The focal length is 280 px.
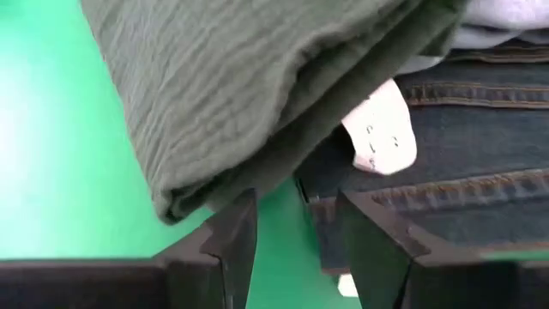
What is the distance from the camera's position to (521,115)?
0.147m

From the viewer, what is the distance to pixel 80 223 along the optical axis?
18.1 cm

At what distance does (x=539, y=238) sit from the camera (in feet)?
0.457

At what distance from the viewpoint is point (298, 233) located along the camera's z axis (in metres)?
0.176

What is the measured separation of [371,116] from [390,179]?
1.48 inches

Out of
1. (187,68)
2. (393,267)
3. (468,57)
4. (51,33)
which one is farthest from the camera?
(51,33)

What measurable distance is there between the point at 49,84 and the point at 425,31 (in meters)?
0.248

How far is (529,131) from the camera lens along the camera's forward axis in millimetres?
144

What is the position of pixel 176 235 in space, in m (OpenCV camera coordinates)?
(-0.062, 0.052, 0.177)

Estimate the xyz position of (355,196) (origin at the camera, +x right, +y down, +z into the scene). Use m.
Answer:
(0.028, 0.014, 0.096)

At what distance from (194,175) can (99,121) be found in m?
0.137

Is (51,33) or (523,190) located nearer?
(523,190)

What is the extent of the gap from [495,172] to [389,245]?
114 mm

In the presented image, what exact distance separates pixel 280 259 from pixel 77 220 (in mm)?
136

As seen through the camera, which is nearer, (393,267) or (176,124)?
(393,267)

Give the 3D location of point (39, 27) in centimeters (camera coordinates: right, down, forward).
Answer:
(-18.7, -10.0, 21.9)

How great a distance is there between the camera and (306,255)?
0.172 m

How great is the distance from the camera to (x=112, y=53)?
0.158 metres

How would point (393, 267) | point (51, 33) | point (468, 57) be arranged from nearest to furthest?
point (393, 267) < point (468, 57) < point (51, 33)

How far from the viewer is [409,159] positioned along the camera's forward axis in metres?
0.148

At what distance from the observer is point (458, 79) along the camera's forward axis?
155mm

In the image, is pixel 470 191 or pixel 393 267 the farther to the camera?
pixel 470 191

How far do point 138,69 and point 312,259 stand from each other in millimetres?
145
